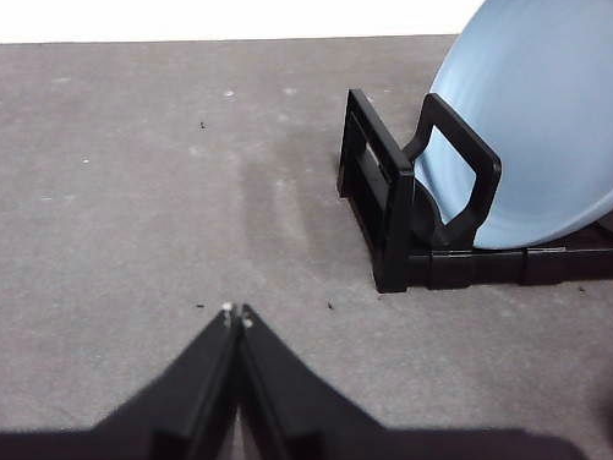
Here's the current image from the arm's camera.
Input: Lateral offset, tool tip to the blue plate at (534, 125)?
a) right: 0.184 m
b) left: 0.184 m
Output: a) right: 0.184 m
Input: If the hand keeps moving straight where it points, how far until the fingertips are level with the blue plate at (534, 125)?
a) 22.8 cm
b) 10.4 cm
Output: a) 22.8 cm
